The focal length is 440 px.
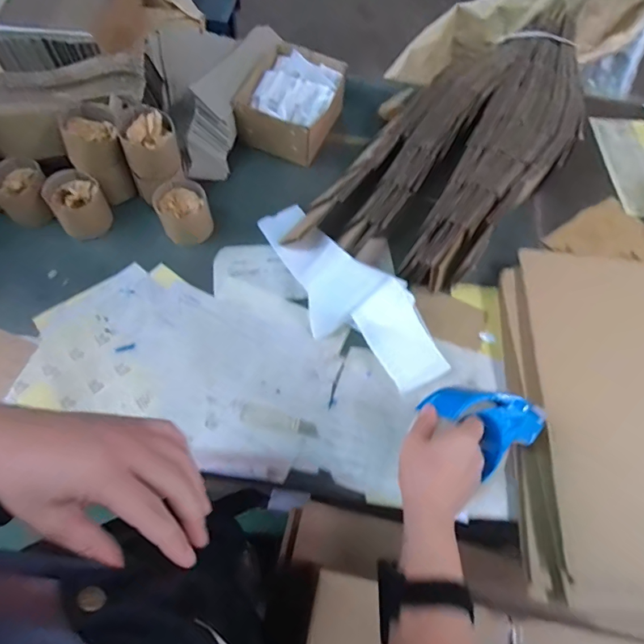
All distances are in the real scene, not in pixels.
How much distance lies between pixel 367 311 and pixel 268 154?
0.37 metres

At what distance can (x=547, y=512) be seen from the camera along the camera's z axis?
1.771ft

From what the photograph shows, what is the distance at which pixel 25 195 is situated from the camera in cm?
67.8

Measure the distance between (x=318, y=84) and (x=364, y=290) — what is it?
0.42m

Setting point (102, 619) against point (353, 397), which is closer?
point (102, 619)

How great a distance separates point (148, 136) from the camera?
0.66 m

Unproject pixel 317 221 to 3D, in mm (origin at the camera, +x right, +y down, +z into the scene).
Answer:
(-8, -161, 709)

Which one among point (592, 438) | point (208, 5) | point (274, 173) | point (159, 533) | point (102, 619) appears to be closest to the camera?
point (102, 619)

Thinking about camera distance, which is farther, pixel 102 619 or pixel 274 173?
pixel 274 173

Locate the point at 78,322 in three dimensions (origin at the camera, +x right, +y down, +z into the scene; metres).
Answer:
(-0.364, 0.002, 0.658)

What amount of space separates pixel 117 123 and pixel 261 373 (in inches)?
16.98

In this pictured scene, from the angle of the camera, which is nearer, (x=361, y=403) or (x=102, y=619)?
(x=102, y=619)

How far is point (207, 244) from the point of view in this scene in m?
0.73

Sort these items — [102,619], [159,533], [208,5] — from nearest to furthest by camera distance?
[102,619] < [159,533] < [208,5]

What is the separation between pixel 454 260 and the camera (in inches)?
27.85

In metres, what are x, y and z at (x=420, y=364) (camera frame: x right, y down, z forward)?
(0.143, 0.062, 0.636)

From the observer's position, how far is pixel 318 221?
709 millimetres

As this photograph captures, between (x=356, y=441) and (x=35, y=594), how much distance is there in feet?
1.38

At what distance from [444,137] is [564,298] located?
1.139 ft

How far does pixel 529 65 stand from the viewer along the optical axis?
34.29 inches

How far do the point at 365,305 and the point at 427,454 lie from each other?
0.28m

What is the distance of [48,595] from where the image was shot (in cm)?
22.8

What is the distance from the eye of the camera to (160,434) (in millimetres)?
316
